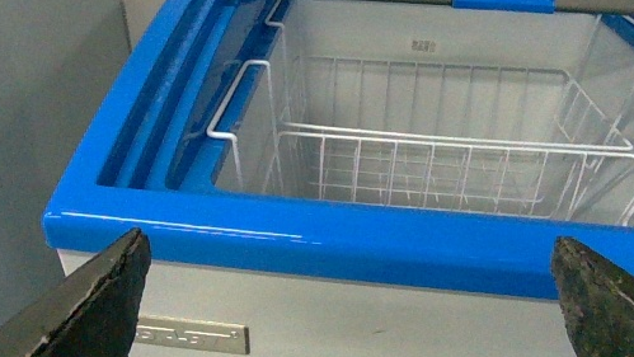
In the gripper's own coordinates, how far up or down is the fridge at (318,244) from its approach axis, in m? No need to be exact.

down: 0.08

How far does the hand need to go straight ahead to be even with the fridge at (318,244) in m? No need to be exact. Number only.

0.10

